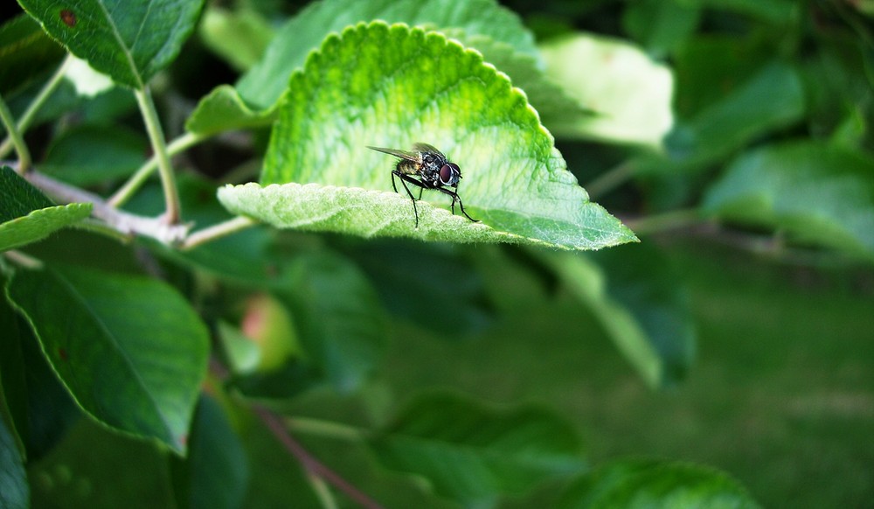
For this image, determine the depth of the fly. Use centimeters. Just the number.
Answer: 8.5
What's the camera depth reading for the twig at (112, 212) in centimeters? Just the number.
Answer: 9.0
Checking: how far is the point at (146, 289) from my camera right now in centimeters? Just the number.
Answer: 9.9
Please compute the straight-line distance between the twig at (112, 212) and the fly at (426, 173). Use centimeters. Just the number.
Answer: 2.6
What's the depth to the point at (491, 150) in centimeters? Just the number.
Answer: 7.5
Where along the depth axis is the point at (6, 329), counting from the camera in centimeters? Just the number.
Answer: 9.2
Compute the depth of the point at (147, 374) in camera coordinates. Use centimeters. Just the number.
Answer: 9.3
